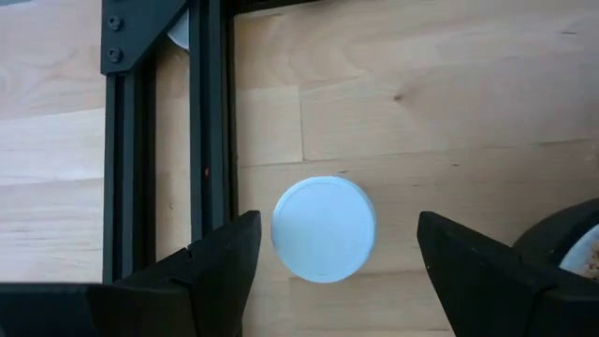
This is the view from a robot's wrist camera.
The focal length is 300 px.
1. Please compare the white pill bottle and the black frame rail and say which is nearer to the camera.
the white pill bottle
2. Looking at the picture, what's the actual width of the white pill bottle?
roughly 3.4 cm
